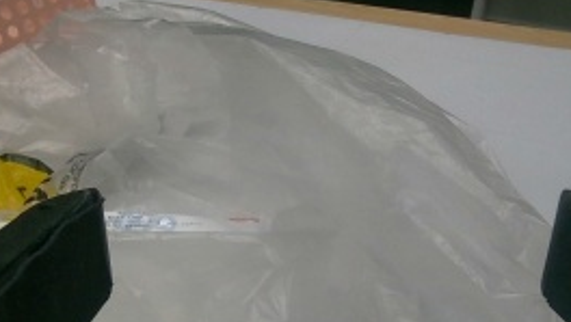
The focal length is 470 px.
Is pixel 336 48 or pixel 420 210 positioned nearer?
pixel 420 210

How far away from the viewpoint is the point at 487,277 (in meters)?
0.208

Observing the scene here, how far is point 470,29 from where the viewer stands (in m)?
0.474

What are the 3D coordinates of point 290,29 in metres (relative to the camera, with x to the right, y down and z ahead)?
(0.005, -0.126, 0.460)

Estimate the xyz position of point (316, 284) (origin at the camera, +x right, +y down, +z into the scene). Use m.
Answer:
(0.014, 0.055, 0.207)

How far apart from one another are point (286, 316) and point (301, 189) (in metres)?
0.074

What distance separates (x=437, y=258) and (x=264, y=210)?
87 mm

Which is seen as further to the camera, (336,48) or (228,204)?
(336,48)

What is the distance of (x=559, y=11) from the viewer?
4.862ft

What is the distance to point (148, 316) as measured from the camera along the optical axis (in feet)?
0.615

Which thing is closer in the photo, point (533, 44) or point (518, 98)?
point (518, 98)

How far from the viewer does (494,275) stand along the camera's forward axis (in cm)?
20.9

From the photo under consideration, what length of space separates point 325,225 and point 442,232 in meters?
0.057

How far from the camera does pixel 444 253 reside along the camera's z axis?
21.9 cm

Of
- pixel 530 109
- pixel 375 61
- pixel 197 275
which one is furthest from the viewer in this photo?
pixel 375 61

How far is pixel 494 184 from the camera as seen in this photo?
25.6 centimetres

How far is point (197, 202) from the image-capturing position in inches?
9.58

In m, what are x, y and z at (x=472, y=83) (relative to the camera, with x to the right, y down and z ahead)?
(0.141, -0.058, 0.357)

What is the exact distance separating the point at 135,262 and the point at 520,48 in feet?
1.172

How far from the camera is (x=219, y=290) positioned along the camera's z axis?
20.2 cm

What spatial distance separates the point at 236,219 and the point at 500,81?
241 mm

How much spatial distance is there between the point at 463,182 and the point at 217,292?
143 mm

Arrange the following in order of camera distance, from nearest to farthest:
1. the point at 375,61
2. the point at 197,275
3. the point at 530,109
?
the point at 197,275, the point at 530,109, the point at 375,61
